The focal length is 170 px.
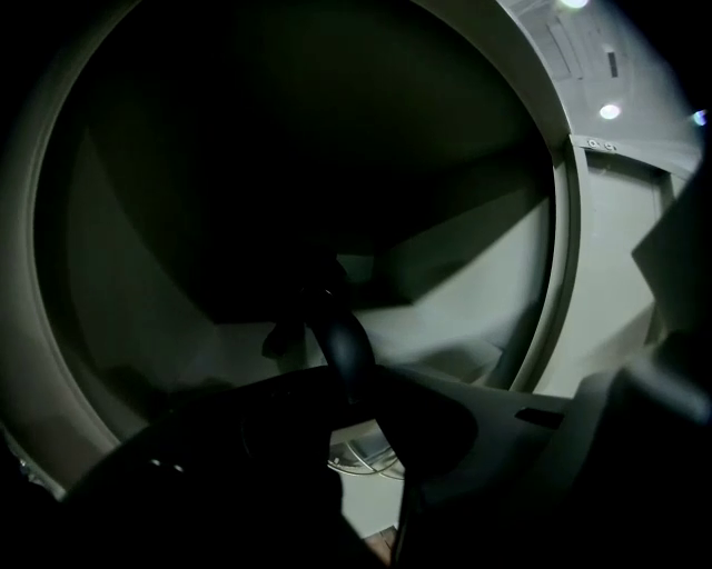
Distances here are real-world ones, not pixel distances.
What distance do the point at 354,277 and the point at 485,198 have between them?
34.5 cm

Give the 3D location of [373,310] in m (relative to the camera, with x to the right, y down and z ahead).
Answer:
(0.031, 0.046, 0.291)

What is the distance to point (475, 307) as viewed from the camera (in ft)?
0.64

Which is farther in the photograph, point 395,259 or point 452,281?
point 395,259

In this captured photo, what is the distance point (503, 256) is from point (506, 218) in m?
0.04

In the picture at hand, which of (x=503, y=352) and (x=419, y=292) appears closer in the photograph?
(x=503, y=352)

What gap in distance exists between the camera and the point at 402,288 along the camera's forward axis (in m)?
0.35

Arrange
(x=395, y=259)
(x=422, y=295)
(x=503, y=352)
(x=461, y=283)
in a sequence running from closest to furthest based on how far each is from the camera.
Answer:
(x=503, y=352)
(x=461, y=283)
(x=422, y=295)
(x=395, y=259)

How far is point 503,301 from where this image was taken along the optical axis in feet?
0.53

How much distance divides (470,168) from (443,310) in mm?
218

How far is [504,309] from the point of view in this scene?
15.9cm

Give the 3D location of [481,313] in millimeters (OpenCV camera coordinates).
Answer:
(164, 39, 189)

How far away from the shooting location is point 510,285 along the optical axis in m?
0.15

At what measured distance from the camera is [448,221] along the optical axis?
9.14 inches

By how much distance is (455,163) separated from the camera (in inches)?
7.29

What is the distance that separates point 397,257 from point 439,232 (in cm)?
12.5

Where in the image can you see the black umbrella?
(337, 338)

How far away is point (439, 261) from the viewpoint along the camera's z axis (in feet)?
0.84
